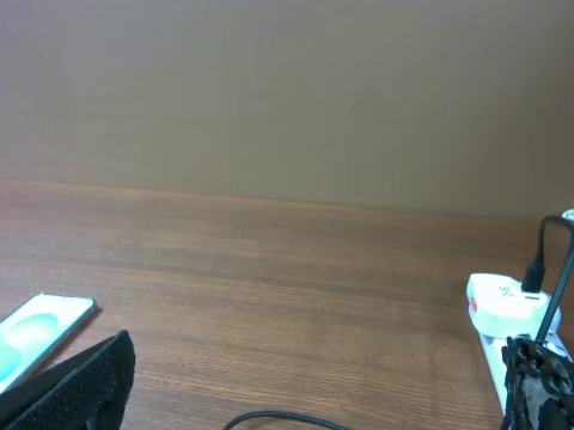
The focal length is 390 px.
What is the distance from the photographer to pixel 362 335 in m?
0.364

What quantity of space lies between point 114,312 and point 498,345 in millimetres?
363

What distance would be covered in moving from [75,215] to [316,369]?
456 mm

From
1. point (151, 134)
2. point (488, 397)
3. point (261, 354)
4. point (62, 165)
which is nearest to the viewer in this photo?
point (488, 397)

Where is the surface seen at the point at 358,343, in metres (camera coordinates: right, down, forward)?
(0.066, 0.119, 0.355)

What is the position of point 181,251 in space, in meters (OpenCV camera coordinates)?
(-0.133, 0.047, 0.508)

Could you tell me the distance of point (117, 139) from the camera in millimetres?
671

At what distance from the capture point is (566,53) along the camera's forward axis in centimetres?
48.3

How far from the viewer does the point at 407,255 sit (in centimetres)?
49.4

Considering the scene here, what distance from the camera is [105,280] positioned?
17.83 inches

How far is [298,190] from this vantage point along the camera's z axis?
0.647 metres

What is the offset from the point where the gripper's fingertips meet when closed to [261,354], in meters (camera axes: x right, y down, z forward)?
(-0.030, 0.089, 0.252)

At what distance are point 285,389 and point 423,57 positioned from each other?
18.06 inches

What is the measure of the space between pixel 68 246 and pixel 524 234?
0.629 meters

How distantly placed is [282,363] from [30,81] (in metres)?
0.623

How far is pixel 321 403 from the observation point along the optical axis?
29.8 centimetres

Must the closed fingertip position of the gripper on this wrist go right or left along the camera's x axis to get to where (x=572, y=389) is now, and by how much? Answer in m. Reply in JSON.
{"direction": "right", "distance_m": 0.044}

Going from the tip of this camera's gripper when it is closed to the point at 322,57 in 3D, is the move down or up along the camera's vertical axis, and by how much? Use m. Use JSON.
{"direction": "up", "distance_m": 0.259}

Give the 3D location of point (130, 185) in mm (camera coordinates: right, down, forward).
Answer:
(-271, -51, 705)

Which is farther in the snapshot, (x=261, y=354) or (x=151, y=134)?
(x=151, y=134)

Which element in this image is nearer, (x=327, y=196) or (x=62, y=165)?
(x=327, y=196)

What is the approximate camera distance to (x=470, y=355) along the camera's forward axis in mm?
336

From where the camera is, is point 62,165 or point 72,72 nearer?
point 72,72

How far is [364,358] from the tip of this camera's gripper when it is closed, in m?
0.267

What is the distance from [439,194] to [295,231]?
24.2 cm

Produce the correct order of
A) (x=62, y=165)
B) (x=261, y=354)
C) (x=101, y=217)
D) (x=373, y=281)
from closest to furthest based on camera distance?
(x=261, y=354)
(x=373, y=281)
(x=101, y=217)
(x=62, y=165)

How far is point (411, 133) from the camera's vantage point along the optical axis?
0.570 m
